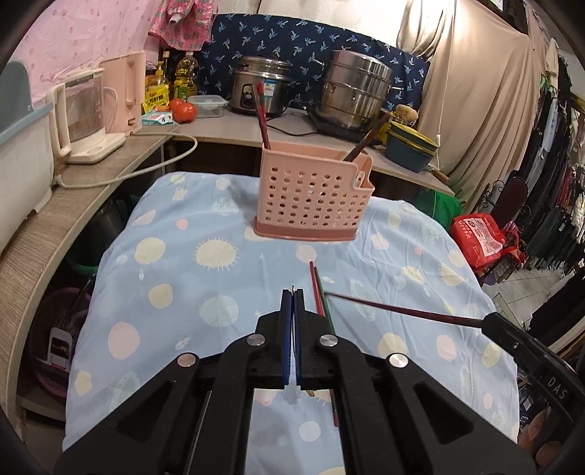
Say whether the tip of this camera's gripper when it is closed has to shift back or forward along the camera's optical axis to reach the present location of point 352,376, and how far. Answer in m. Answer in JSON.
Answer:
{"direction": "back", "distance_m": 0.073}

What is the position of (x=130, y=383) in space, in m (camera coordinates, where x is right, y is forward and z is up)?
(-0.172, 0.152, -0.156)

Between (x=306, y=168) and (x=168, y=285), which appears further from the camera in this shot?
(x=306, y=168)

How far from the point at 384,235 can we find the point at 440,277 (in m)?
0.147

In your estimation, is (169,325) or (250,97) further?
(250,97)

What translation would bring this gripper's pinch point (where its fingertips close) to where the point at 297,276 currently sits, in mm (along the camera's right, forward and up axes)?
(7, 190, -22)

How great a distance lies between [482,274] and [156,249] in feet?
4.431

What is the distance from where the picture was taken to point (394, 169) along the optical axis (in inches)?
28.61

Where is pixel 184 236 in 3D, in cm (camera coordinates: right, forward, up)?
(-17.3, 32.8, 0.2)

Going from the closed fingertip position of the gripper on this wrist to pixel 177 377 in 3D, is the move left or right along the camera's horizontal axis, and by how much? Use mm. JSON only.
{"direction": "left", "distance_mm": 37}

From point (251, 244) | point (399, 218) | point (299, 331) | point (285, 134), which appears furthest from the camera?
point (285, 134)

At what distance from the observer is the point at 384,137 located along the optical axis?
0.904 metres

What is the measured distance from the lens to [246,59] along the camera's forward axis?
0.676 metres

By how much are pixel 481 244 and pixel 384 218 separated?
790 mm

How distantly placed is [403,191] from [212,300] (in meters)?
0.904

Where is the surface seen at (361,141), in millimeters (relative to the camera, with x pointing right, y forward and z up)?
(103, 306, 143)

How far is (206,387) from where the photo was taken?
62 millimetres

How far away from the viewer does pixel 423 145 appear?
68.2 cm

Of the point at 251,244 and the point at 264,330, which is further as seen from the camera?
the point at 251,244

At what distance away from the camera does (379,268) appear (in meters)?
0.354

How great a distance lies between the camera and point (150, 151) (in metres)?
0.421

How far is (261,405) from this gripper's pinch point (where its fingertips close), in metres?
0.152

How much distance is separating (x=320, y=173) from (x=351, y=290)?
0.580ft

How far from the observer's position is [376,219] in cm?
45.7

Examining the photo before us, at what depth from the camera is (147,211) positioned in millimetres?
341

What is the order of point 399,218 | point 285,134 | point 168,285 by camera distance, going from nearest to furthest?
point 168,285 → point 399,218 → point 285,134

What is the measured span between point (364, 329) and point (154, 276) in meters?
0.295
